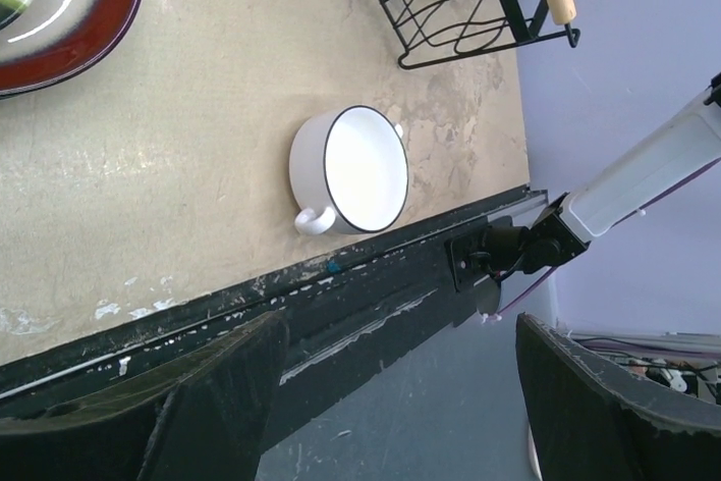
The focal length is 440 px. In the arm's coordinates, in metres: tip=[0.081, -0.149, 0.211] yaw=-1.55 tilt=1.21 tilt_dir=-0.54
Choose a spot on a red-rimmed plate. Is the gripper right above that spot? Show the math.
Red-rimmed plate: pixel (64, 33)
Where the gripper would land: (131, 299)
Offset right in the image ~ -0.050 m
Offset up in the image ~ 0.135 m
Image right, in the arm's axes = (cos(yaw), sin(yaw)) = (cos(-1.55), sin(-1.55)) = (0.021, -1.000)
Image up, in the arm's axes = (-sin(yaw), cos(yaw)) = (1.000, 0.021)
Move = offset right * image right + offset up * image up = -0.050 * (0.021, -1.000) + 0.135 * (1.000, 0.021) = (0.134, 0.053) m
Goal = tip + move = (0.081, -0.149) + (0.134, 0.053) = (0.215, -0.096) m
Length of the move = sqrt(0.134**2 + 0.053**2) = 0.144 m
Lined up (within 0.02 m)? 0.144 >= 0.02, so no
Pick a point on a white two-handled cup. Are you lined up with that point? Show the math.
White two-handled cup: pixel (348, 160)
Where the gripper would land: (131, 299)
Offset right in the image ~ 0.165 m
Offset up in the image ~ 0.121 m
Image right, in the arm's axes = (cos(yaw), sin(yaw)) = (cos(-1.55), sin(-1.55)) = (0.021, -1.000)
Image up, in the arm's axes = (-sin(yaw), cos(yaw)) = (1.000, 0.021)
Move = offset right * image right + offset up * image up = 0.165 * (0.021, -1.000) + 0.121 * (1.000, 0.021) = (0.124, -0.162) m
Goal = tip + move = (0.081, -0.149) + (0.124, -0.162) = (0.205, -0.311) m
Length of the move = sqrt(0.124**2 + (-0.162)**2) = 0.204 m
Lined up (within 0.02 m)? 0.204 >= 0.02, so no
